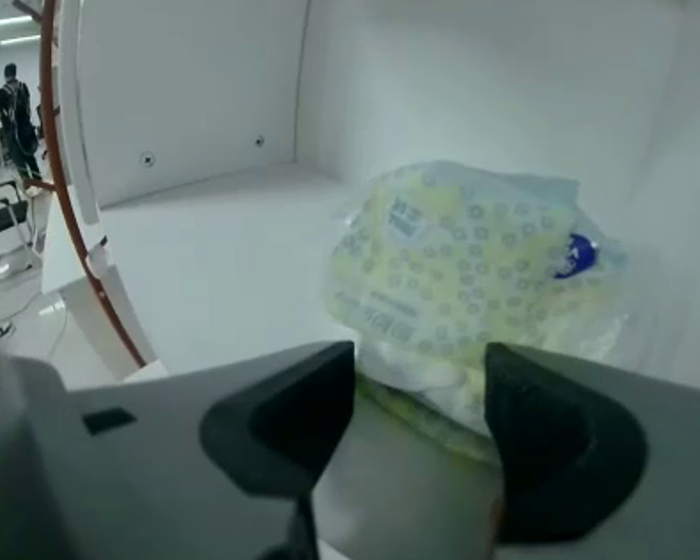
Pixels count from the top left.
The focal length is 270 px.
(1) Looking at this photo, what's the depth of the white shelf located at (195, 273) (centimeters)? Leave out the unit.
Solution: 17
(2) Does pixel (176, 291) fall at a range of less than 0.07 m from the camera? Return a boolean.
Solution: False
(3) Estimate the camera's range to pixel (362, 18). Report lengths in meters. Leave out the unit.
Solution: 0.19
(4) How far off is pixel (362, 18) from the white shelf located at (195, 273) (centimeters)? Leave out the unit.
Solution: 27
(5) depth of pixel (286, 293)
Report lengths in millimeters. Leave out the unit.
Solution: 171
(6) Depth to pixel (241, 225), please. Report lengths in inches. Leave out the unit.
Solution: 9
